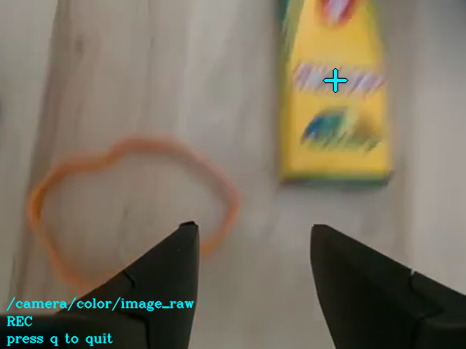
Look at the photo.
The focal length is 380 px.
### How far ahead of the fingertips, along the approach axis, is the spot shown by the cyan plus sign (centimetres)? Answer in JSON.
{"answer_cm": 4.0}

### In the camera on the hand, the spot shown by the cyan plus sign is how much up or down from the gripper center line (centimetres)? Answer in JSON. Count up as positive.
{"up_cm": 4.2}

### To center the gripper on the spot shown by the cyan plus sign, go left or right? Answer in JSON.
{"answer": "right"}

